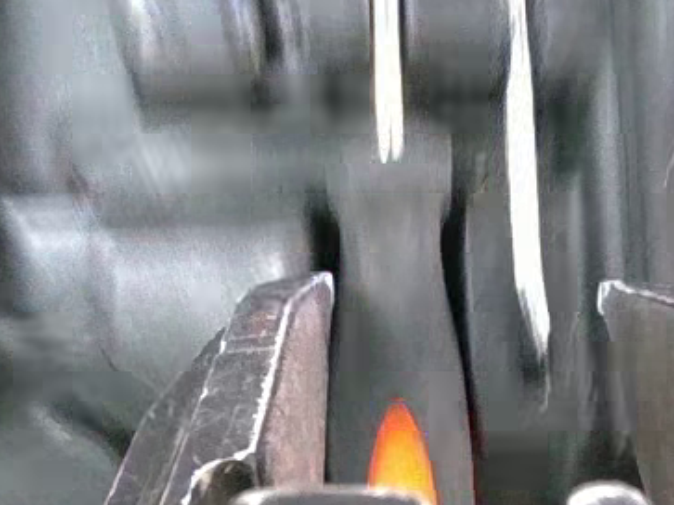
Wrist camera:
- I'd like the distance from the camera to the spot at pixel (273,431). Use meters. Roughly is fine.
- It's about 0.07 meters away.
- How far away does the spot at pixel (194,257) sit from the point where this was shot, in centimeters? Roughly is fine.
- Looks like 12 centimeters.
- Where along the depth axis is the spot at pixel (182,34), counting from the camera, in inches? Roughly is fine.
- Its depth is about 5 inches.
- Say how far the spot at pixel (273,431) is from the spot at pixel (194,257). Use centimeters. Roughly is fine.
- Estimated: 6 centimeters.
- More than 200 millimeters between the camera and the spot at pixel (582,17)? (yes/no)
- No.
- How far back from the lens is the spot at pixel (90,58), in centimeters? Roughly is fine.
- Estimated at 13 centimeters.
